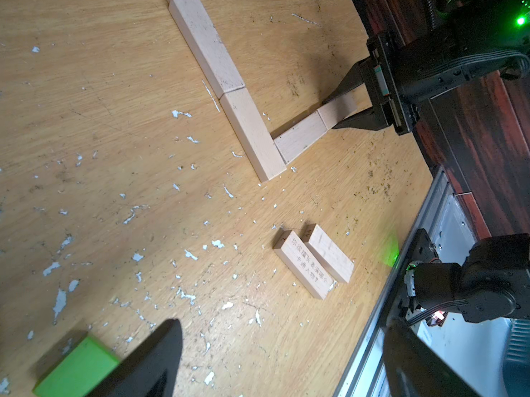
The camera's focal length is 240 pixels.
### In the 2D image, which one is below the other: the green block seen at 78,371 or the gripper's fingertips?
the green block seen at 78,371

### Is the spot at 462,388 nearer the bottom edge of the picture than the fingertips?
yes

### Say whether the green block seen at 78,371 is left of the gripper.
yes

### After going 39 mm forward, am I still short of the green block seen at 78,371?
no

